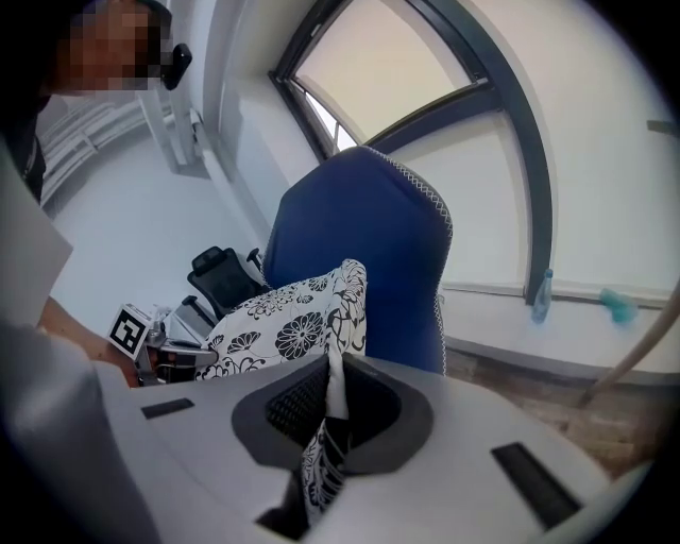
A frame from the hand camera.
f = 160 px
The spot at pixel 478,306 is how far from the spot at pixel 239,235? Use inches.
72.4

Estimate the true distance between the spot at pixel 398,140 and the spot at pixel 210,325. Use inches.
58.4

how far past the spot at pixel 398,140 is the spot at pixel 239,235, depth-wise
Use inches.
34.4

depth of the spot at pixel 304,137 relative to the spot at pixel 478,306, how much more
Use inches.
8.6

Estimate depth: the spot at pixel 268,270. Use inches.
16.5

For this image, determine the depth of the spot at pixel 210,325. Use inches.
35.0

what depth is the spot at pixel 265,194 at
Use inches.
40.0

